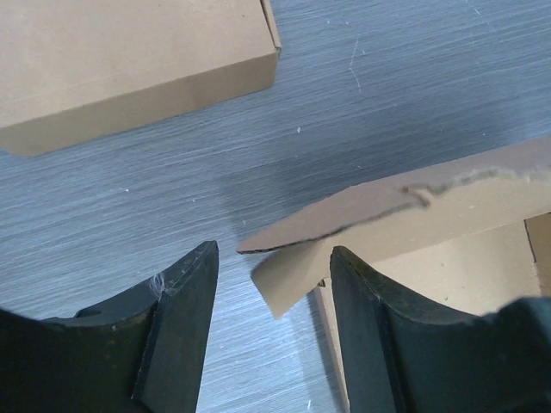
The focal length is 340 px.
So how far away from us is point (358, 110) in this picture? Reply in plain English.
That's 36.4 cm.
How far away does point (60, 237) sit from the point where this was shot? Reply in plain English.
Close to 32.9 cm.
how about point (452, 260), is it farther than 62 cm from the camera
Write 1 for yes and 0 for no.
0
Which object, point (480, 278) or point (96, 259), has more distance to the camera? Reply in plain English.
Point (480, 278), I'd say.
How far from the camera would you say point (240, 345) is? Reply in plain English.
About 35.4 cm from the camera.
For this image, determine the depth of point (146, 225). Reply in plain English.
Maybe 33.9 cm.
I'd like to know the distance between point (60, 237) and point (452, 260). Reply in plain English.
About 41.6 cm, straight-line.
